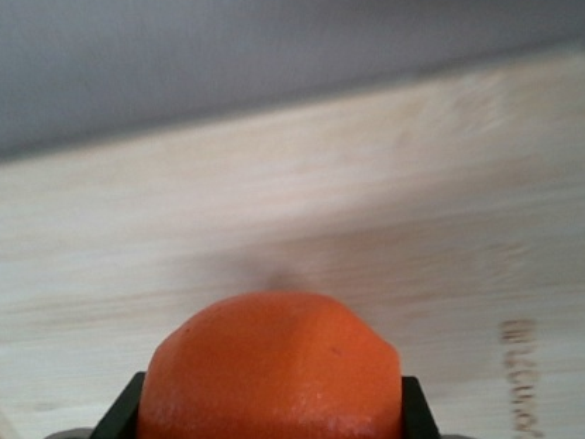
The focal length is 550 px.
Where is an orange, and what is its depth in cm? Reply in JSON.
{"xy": [269, 431], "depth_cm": 11.4}
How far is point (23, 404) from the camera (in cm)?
23.6
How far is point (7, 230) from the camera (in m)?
0.195
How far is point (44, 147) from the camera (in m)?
0.188
